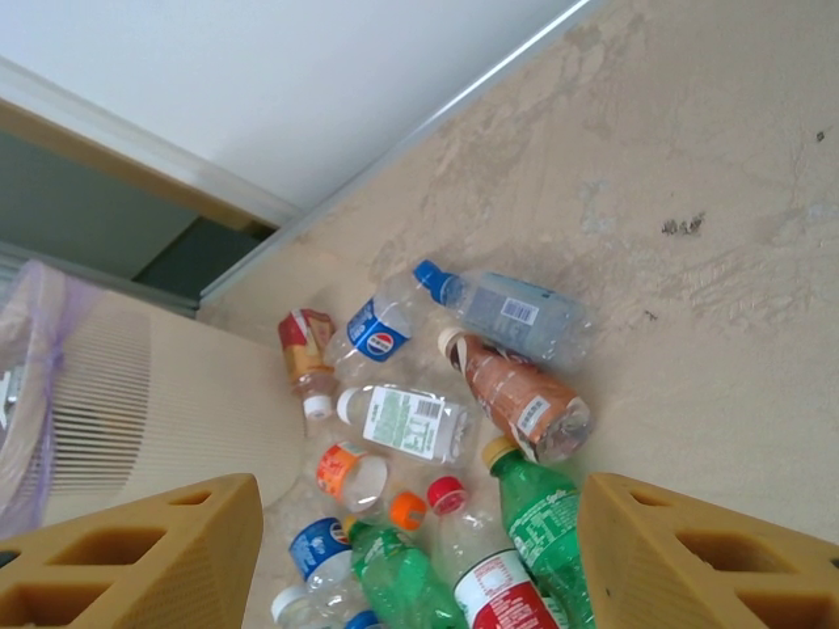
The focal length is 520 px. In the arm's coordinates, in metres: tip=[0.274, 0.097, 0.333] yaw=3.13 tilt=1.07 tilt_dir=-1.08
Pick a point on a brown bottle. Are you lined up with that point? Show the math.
Brown bottle: pixel (538, 409)
Where the gripper would land if it went straight down: (768, 524)
Offset right in the image ≈ -0.114 m
Offset up in the image ≈ 0.077 m
Image right, in the arm's axes = (cos(yaw), sin(yaw)) = (cos(3.13), sin(3.13)) = (-1.000, 0.012)
Image up, in the arm's axes = (-sin(yaw), cos(yaw)) = (-0.012, -1.000)
Move = offset right × image right + offset up × image up = -0.114 × (-1.000, 0.012) + 0.077 × (-0.012, -1.000) = (0.113, -0.078) m
Target = tip + move = (0.274, 0.097) + (0.113, -0.078) = (0.387, 0.019) m
Length of the move = √(0.113² + (-0.078)²) = 0.137 m
Lined up (within 0.02 m)? 0.137 ≥ 0.02, so no
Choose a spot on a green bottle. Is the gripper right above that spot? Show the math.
Green bottle: pixel (403, 589)
Where the gripper would land if it went straight down: (768, 524)
Offset right in the image ≈ -0.258 m
Offset up in the image ≈ -0.047 m
Image right, in the arm's axes = (cos(yaw), sin(yaw)) = (cos(3.13), sin(3.13)) = (-1.000, 0.012)
Image up, in the arm's axes = (-sin(yaw), cos(yaw)) = (-0.012, -1.000)
Move = offset right × image right + offset up × image up = -0.258 × (-1.000, 0.012) + (-0.047) × (-0.012, -1.000) = (0.259, 0.044) m
Target = tip + move = (0.274, 0.097) + (0.259, 0.044) = (0.533, 0.141) m
Length of the move = √(0.259² + 0.044²) = 0.263 m
Lined up (within 0.02 m)? 0.263 ≥ 0.02, so no
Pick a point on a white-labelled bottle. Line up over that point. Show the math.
White-labelled bottle: pixel (433, 429)
Where the gripper would land if it went straight down: (768, 524)
Offset right in the image ≈ -0.228 m
Offset up in the image ≈ 0.079 m
Image right, in the arm's axes = (cos(yaw), sin(yaw)) = (cos(3.13), sin(3.13)) = (-1.000, 0.012)
Image up, in the arm's axes = (-sin(yaw), cos(yaw)) = (-0.012, -1.000)
Move = offset right × image right + offset up × image up = -0.228 × (-1.000, 0.012) + 0.079 × (-0.012, -1.000) = (0.227, -0.082) m
Target = tip + move = (0.274, 0.097) + (0.227, -0.082) = (0.501, 0.015) m
Length of the move = √(0.227² + (-0.082)²) = 0.241 m
Already lined up (within 0.02 m)? 0.241 ≥ 0.02, so no
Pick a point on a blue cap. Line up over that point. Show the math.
Blue cap: pixel (429, 275)
Where the gripper would land if it went straight down: (768, 524)
Offset right in the image ≈ -0.232 m
Offset up in the image ≈ 0.232 m
Image right, in the arm's axes = (cos(yaw), sin(yaw)) = (cos(3.13), sin(3.13)) = (-1.000, 0.012)
Image up, in the arm's axes = (-sin(yaw), cos(yaw)) = (-0.012, -1.000)
Move = offset right × image right + offset up × image up = -0.232 × (-1.000, 0.012) + 0.232 × (-0.012, -1.000) = (0.229, -0.235) m
Target = tip + move = (0.274, 0.097) + (0.229, -0.235) = (0.503, -0.138) m
Length of the move = √(0.229² + (-0.235)²) = 0.328 m
Already lined up (within 0.02 m)? 0.328 ≥ 0.02, so no
